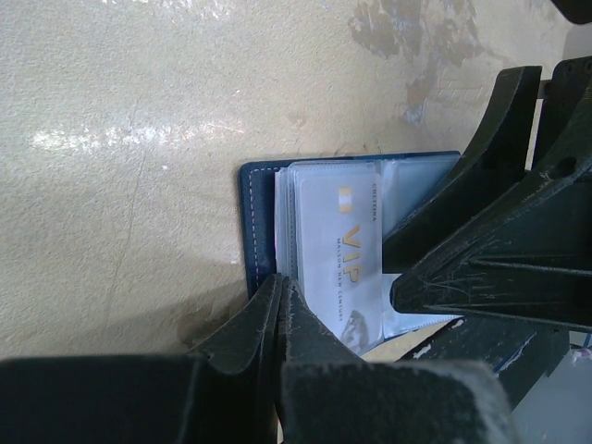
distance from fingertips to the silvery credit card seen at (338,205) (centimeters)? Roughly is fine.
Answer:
roughly 4 centimeters
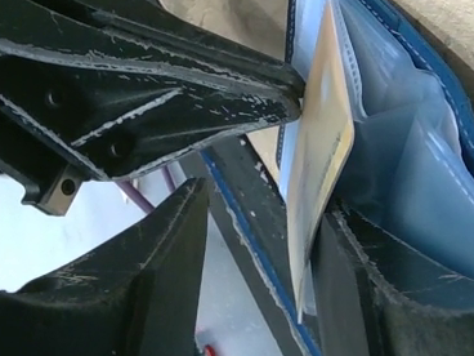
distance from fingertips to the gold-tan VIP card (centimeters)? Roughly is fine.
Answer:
roughly 3 centimeters
